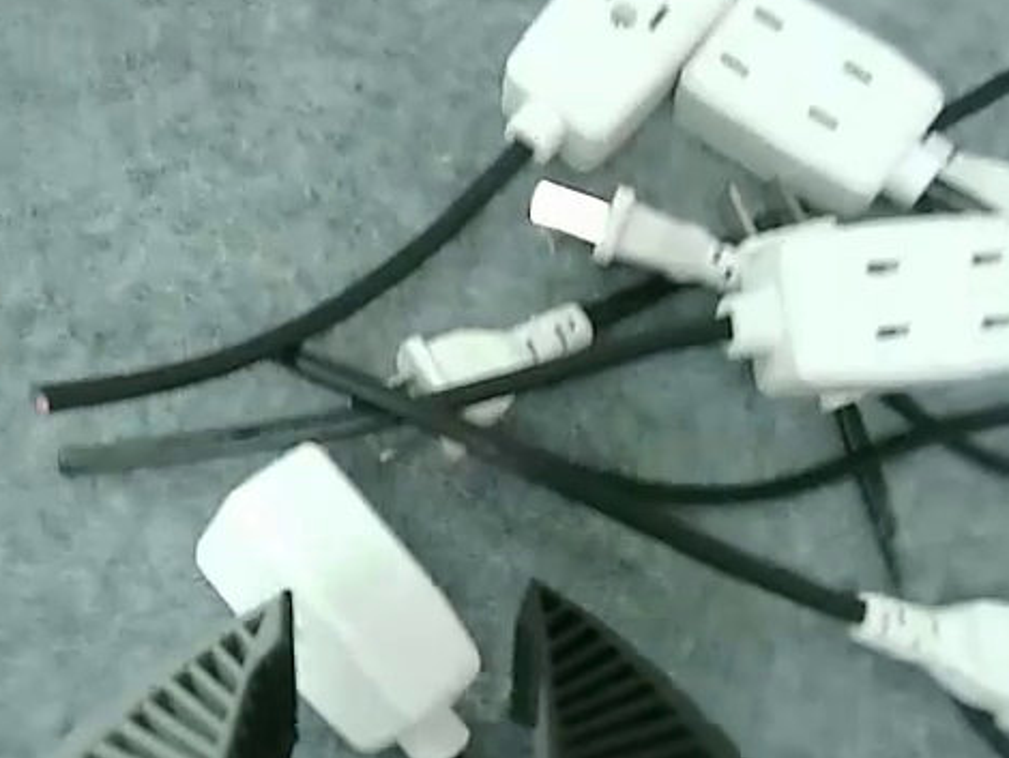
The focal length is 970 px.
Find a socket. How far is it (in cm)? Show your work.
Location: (323, 567)
Edge pixels: (242, 484), (460, 752)
Span in pixels = √((460 - 242)² + (752 - 484)²) = 345 px
Actual span ≈ 5.9 cm
Depth = focal length × actual span / span in pixels = 970 × 5.9 / 345 = 16.6 cm
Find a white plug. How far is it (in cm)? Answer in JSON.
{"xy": [967, 651], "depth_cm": 18.5}
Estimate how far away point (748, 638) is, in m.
0.194
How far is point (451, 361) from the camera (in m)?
0.192
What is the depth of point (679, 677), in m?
0.191
